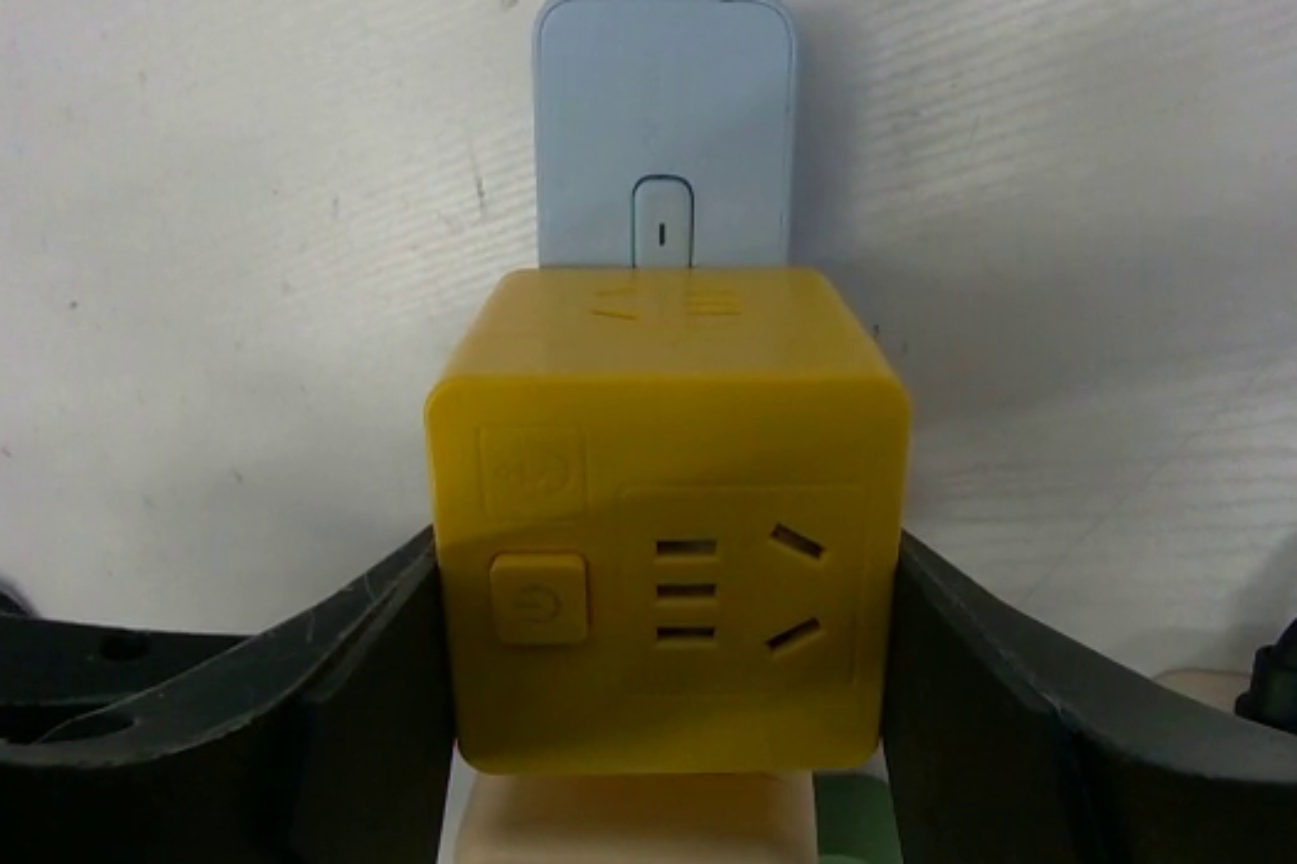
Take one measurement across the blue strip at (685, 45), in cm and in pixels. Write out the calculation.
Real size ≈ 4.4 cm
Endpoints: (532, 45), (796, 45)
Size in pixels = 796 − 532 = 264 px
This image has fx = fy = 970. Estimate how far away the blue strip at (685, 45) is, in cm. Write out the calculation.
Depth = focal length × real size ÷ size in pixels = 970 × 4.4 ÷ 264 = 16.2 cm
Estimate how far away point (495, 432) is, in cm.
11.5
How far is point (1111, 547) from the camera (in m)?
0.191
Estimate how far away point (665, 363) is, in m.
0.117
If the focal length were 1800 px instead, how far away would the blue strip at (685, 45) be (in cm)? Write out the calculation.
Depth = focal length × real size ÷ size in pixels = 1800 × 4.4 ÷ 264 = 30.0 cm
